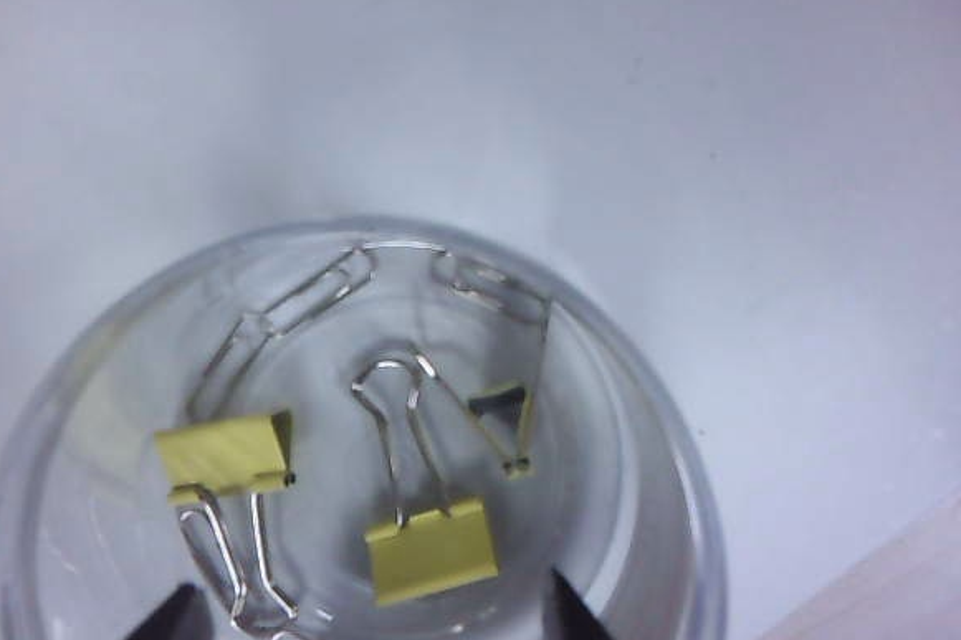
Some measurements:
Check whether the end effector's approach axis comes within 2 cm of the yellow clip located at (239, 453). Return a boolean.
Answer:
False
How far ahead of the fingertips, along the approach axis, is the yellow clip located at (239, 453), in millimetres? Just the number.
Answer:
53
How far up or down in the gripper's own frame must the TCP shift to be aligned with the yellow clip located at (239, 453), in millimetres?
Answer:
down: 22
